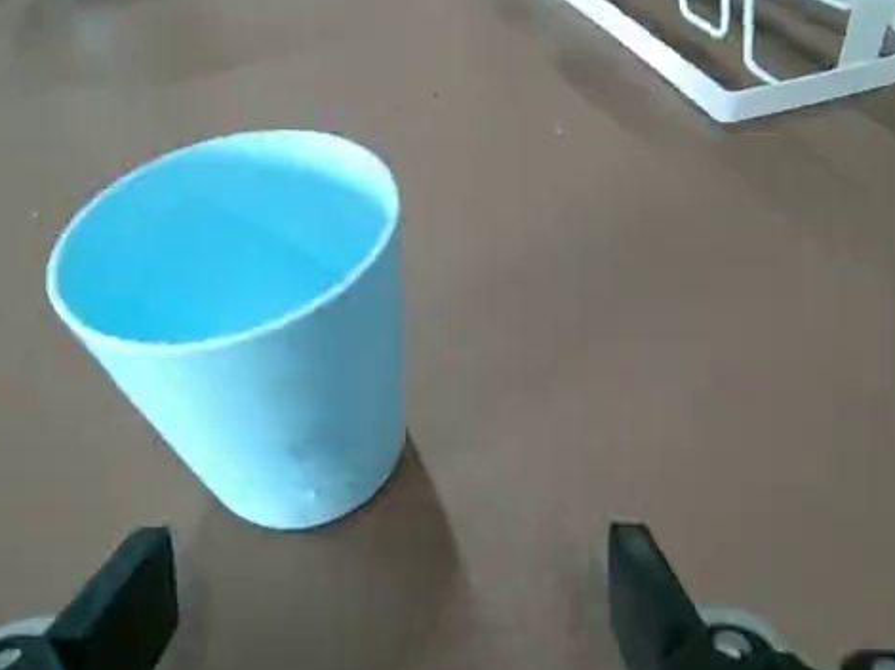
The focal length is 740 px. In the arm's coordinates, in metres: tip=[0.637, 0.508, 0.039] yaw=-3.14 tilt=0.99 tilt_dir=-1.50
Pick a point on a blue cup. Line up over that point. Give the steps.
Blue cup: pixel (227, 278)
Where the gripper would land: (418, 606)
Error right in the image ≈ -0.047 m
Error up in the image ≈ 0.067 m
Image right, in the arm's axes = (cos(yaw), sin(yaw)) = (cos(-3.14), sin(-3.14)) = (-1.000, -0.002)
Image up, in the arm's axes = (-sin(yaw), cos(yaw)) = (0.002, -1.000)
Move = error right × image right + error up × image up = -0.047 × (-1.000, -0.002) + 0.067 × (0.002, -1.000) = (0.047, -0.067) m
Goal = tip + move = (0.637, 0.508) + (0.047, -0.067) = (0.684, 0.441) m
Distance to move = √(0.047² + (-0.067)²) = 0.082 m
Lined up before the move (within 0.02 m)? 0.082 ≥ 0.02, so no
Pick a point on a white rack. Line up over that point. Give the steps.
White rack: pixel (875, 0)
Where the gripper would land: (418, 606)
Error right in the image ≈ 0.193 m
Error up in the image ≈ 0.222 m
Image right, in the arm's axes = (cos(yaw), sin(yaw)) = (cos(-3.14), sin(-3.14)) = (-1.000, -0.002)
Image up, in the arm's axes = (-sin(yaw), cos(yaw)) = (0.002, -1.000)
Move = error right × image right + error up × image up = 0.193 × (-1.000, -0.002) + 0.222 × (0.002, -1.000) = (-0.193, -0.222) m
Goal = tip + move = (0.637, 0.508) + (-0.193, -0.222) = (0.444, 0.286) m
Distance to move = √((-0.193)² + (-0.222)²) = 0.294 m
Lined up before the move (within 0.02 m)? 0.294 ≥ 0.02, so no
